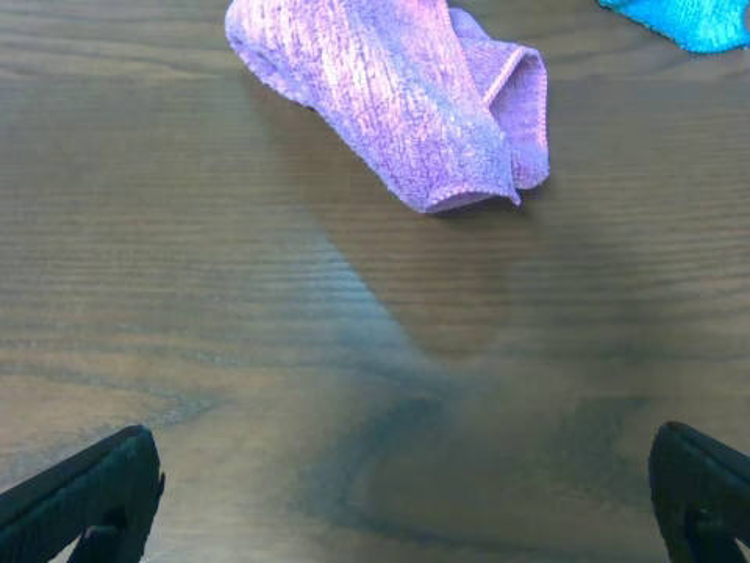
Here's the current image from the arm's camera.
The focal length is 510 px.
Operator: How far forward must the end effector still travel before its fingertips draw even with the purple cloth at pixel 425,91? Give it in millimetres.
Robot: 129 mm more.
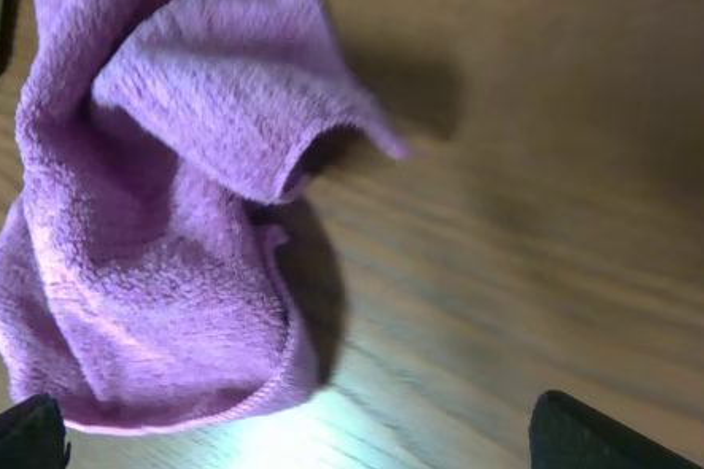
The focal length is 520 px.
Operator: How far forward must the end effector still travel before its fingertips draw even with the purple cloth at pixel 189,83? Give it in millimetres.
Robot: 101 mm more.
